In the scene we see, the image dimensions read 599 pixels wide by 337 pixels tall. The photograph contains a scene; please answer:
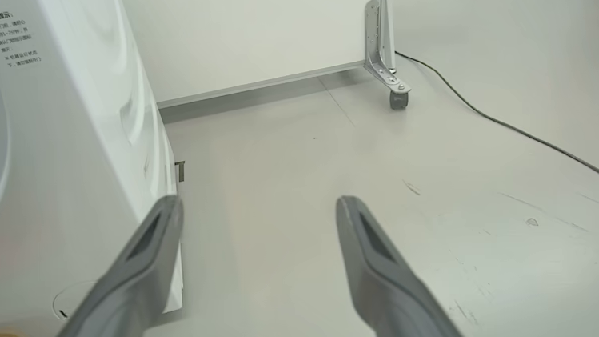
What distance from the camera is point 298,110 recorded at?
1.041m

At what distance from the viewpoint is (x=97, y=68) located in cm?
39.6

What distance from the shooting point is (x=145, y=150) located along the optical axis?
550 mm

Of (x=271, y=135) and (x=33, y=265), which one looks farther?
(x=271, y=135)

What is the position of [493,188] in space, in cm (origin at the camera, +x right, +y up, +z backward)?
(34.7, -3.7, -75.8)

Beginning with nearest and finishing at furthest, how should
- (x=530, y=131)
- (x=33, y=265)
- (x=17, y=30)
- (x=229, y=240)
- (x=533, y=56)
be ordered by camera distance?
(x=17, y=30) → (x=33, y=265) → (x=229, y=240) → (x=530, y=131) → (x=533, y=56)

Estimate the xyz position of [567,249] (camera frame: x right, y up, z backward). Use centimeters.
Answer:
(40.0, -12.3, -63.2)

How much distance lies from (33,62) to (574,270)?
72.0 centimetres

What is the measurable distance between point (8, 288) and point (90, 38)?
0.315 meters

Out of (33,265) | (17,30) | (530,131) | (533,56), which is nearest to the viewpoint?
(17,30)

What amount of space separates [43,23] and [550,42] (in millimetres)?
1339

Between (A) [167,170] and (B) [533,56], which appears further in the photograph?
(B) [533,56]

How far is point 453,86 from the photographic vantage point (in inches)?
42.53

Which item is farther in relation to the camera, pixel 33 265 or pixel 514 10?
pixel 514 10

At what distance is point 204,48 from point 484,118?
0.653 meters

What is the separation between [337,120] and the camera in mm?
993

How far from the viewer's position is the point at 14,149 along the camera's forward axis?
342mm

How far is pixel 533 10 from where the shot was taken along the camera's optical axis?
4.781 feet

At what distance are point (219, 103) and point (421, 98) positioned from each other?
53.0cm

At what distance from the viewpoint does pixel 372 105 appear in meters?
1.038

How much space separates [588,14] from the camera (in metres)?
1.390

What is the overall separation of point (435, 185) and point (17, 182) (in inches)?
26.71

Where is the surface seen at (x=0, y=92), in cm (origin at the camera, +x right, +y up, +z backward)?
(-26.1, 6.8, -31.5)
